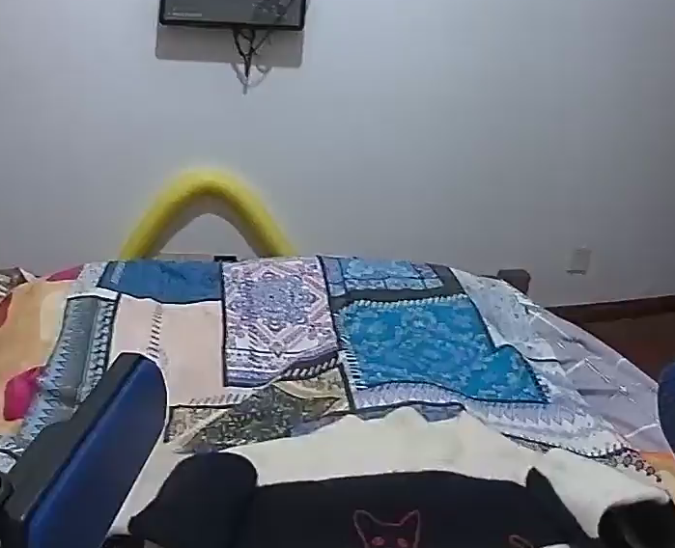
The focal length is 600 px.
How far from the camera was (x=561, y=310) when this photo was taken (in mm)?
2070

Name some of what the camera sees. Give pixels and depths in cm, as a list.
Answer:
- patchwork bedspread (373, 342): 85.4 cm

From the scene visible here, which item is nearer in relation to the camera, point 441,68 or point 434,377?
point 434,377

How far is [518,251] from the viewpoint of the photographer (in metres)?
1.96

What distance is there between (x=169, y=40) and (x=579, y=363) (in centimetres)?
133.0

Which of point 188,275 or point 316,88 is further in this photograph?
point 316,88

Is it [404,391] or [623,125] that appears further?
[623,125]

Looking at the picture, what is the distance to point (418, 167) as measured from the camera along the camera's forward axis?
1.78m

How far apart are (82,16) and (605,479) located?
163.5 centimetres

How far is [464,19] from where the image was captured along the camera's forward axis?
1629 mm

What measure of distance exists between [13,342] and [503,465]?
0.68 metres

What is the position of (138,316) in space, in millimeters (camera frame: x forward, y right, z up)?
(865, -301, -70)

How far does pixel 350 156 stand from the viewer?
1.73m

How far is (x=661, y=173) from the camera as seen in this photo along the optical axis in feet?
6.43

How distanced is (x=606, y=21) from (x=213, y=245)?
1468 mm

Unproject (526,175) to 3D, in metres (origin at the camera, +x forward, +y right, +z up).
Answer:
(1.857, 0.618, 0.319)

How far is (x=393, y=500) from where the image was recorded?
0.48 meters

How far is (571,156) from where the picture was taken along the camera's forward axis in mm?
1864
